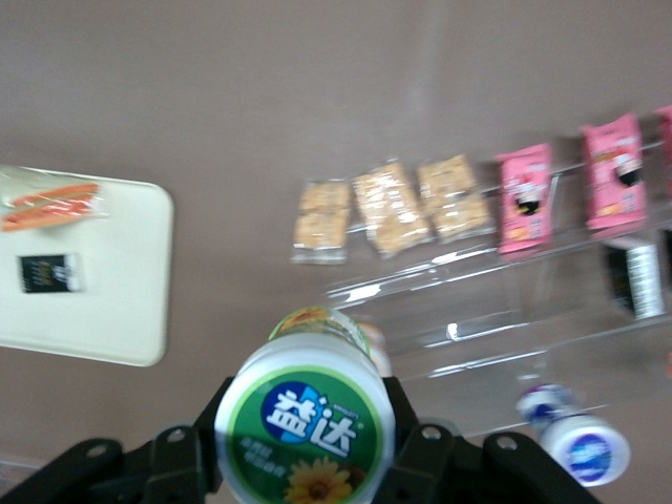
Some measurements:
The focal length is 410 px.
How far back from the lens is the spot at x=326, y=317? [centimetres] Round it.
~18 centimetres
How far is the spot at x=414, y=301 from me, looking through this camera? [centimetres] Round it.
~56 centimetres
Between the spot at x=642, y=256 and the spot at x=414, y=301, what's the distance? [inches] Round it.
~10 inches
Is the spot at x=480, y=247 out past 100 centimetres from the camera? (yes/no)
No
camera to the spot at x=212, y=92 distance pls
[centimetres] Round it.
~54 centimetres
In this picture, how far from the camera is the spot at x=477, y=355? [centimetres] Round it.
~56 centimetres
